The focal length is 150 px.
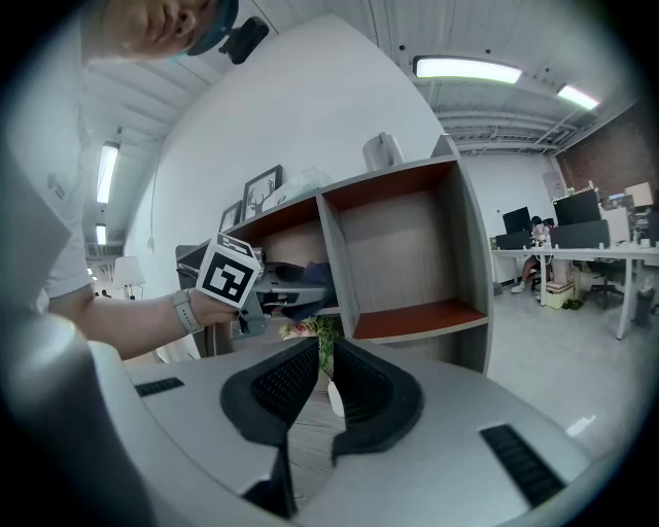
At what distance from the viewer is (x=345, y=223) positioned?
0.384m

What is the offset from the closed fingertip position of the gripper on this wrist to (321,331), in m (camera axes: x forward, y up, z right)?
(0.224, -0.105, -0.008)

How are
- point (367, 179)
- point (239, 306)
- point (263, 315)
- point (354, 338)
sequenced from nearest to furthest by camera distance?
point (239, 306) → point (263, 315) → point (367, 179) → point (354, 338)

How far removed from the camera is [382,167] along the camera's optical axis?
26.5 cm

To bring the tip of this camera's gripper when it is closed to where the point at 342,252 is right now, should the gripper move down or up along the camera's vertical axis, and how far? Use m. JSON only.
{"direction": "up", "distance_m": 0.072}

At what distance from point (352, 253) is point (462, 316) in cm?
27.3

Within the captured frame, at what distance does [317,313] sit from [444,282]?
0.301m

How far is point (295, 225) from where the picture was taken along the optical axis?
433 mm

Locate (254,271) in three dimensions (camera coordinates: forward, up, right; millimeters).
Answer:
(178, -11, -90)

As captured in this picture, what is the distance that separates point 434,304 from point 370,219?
0.832ft

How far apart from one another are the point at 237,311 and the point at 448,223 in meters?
0.449

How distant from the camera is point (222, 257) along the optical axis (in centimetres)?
16.1

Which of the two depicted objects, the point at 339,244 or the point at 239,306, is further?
the point at 339,244

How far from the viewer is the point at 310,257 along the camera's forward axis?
42.4 cm

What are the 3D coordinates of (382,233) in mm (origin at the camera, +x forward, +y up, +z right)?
(359, 69, 130)

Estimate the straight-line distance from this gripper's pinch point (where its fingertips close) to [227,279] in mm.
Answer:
136

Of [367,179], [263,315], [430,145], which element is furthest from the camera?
[430,145]

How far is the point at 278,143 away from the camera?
17.33 inches

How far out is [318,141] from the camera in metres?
0.396

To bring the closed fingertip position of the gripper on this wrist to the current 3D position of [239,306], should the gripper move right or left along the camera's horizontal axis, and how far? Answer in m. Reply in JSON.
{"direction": "left", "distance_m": 0.109}

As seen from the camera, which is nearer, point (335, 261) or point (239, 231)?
point (335, 261)

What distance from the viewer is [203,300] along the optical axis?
191mm

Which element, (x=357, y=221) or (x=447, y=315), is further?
(x=357, y=221)

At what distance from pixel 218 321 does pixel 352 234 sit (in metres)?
0.336

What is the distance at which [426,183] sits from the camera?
0.278 m

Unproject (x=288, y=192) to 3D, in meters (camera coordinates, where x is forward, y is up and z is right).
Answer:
(0.306, 0.145, -0.084)

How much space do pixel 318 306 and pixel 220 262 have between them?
0.167m
